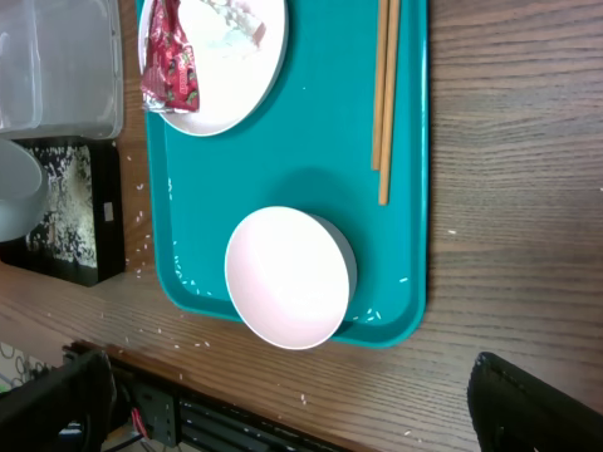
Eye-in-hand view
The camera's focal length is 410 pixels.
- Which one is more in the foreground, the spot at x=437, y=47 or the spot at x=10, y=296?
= spot at x=437, y=47
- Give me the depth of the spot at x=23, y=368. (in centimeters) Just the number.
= 250.6
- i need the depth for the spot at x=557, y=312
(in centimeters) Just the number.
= 28.2
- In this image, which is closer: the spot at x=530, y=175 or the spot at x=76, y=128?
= spot at x=530, y=175
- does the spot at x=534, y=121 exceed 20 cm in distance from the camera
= Yes
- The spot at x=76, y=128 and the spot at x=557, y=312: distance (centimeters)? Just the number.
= 49.7
